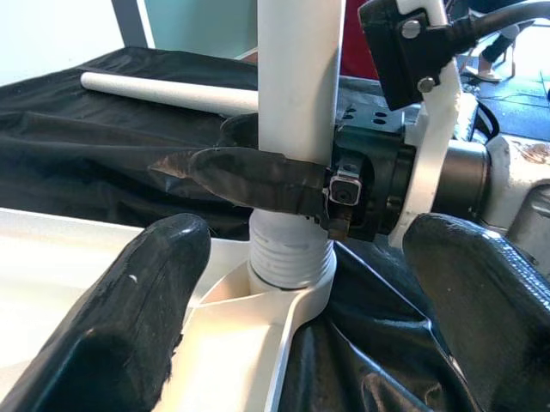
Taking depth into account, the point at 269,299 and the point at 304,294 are 0.8 inches apart.
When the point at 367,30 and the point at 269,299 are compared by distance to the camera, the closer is the point at 367,30.
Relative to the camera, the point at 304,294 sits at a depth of 8.1 inches.
